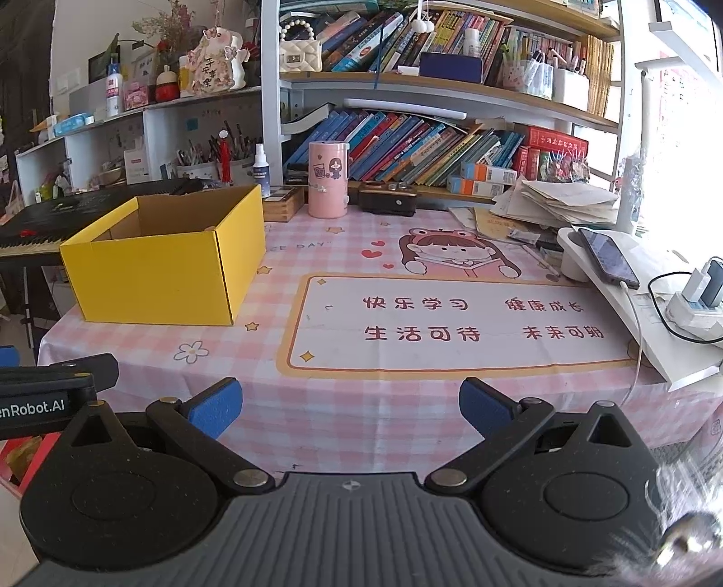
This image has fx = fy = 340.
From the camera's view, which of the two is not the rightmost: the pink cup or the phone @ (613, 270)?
the pink cup
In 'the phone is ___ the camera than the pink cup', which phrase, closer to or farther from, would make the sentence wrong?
farther from
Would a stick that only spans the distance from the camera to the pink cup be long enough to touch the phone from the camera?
yes
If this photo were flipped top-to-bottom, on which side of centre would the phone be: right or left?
right
